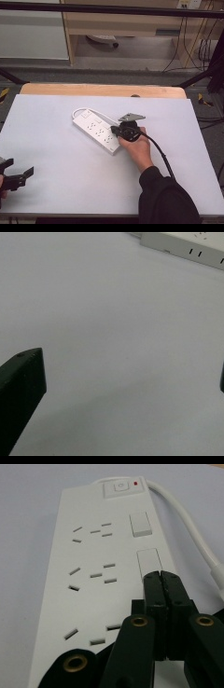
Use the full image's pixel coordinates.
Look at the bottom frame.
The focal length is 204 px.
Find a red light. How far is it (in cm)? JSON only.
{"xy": [135, 482], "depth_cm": 19.2}
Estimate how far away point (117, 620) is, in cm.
10.9
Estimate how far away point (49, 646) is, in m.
0.104
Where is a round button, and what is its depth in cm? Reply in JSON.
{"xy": [120, 485], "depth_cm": 19.1}
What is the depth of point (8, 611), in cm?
14.8
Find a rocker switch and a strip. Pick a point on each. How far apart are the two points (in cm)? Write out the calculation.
Rocker switch: pixel (148, 563), depth ~ 13.1 cm
Strip: pixel (85, 571), depth ~ 13.3 cm
Difference across the image ~ 4.2 cm
Depth difference = 13.3 - 13.1 = 0.2 cm
Straight-line distance = sqrt(difference across the image**2 + depth difference**2) = sqrt(4.2**2 + 0.2**2) = 4.2 cm
